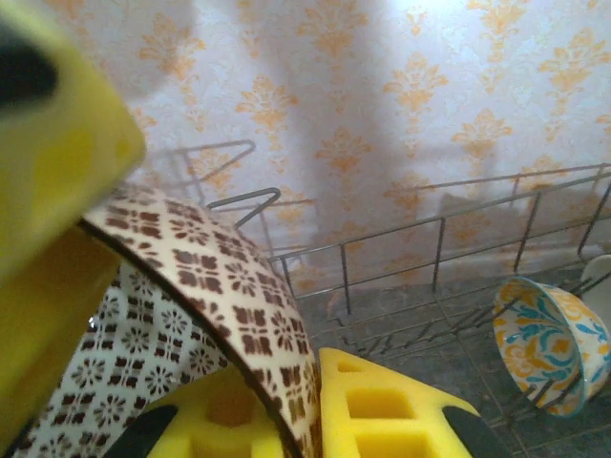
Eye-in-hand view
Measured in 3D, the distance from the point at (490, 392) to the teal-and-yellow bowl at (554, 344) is 3.4 in.
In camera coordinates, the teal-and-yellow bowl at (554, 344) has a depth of 14.4 in.
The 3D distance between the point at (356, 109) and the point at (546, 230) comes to 11.8 in.
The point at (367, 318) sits 19.5 in from the camera.
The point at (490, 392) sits 15.8 in from the camera.
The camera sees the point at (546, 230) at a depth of 18.4 in.
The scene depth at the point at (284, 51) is 12.9 in.
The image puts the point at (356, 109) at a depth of 14.4 in.
